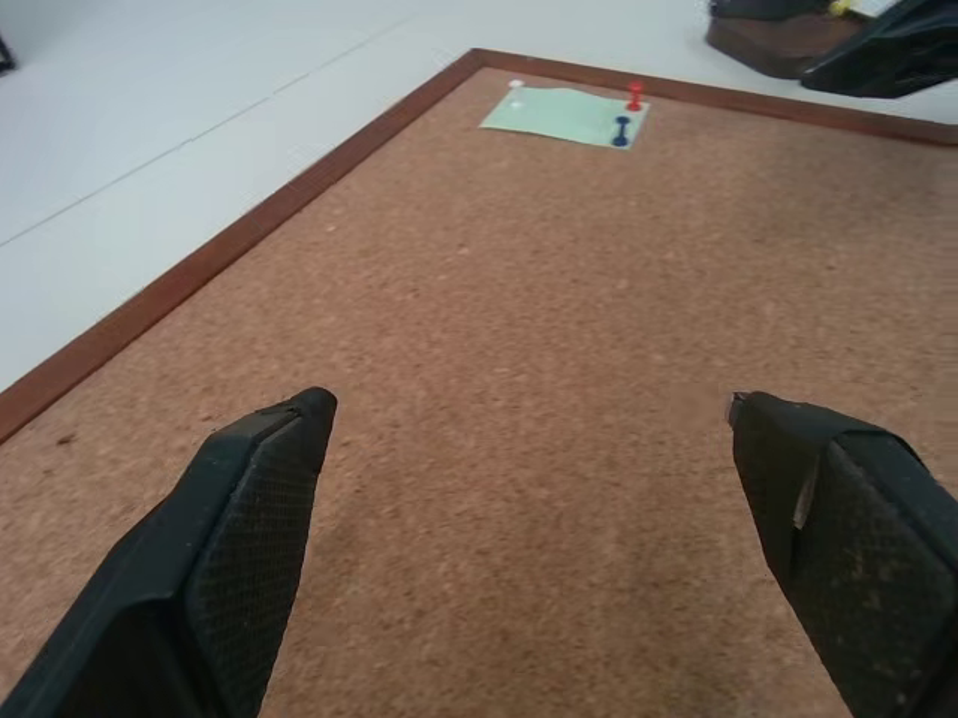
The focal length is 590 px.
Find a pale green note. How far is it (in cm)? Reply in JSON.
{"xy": [574, 115], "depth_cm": 29.4}
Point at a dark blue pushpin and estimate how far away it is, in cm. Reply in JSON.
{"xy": [620, 141], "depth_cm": 27.2}
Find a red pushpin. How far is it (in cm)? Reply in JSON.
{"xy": [633, 105], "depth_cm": 29.3}
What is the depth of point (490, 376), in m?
0.180
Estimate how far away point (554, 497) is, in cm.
15.1
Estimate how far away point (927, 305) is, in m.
0.191
